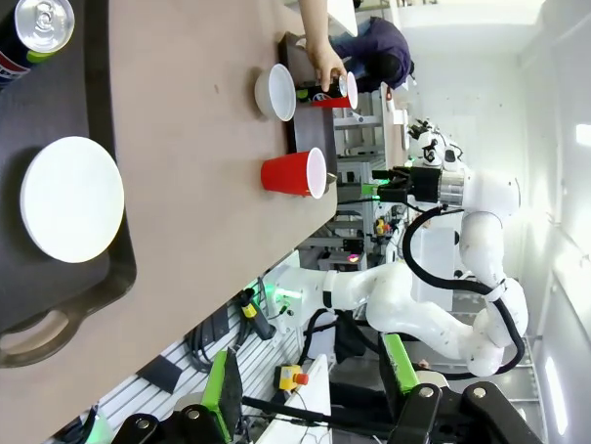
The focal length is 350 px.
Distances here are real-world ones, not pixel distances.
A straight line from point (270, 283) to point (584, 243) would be 3201 millimetres long.
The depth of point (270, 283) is 1011 millimetres.
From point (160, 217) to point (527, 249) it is 4750 millimetres.
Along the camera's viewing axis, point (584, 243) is 2548 millimetres out.
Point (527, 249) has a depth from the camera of 3926 millimetres.
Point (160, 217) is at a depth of 448 millimetres.
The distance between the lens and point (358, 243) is 3021 millimetres.
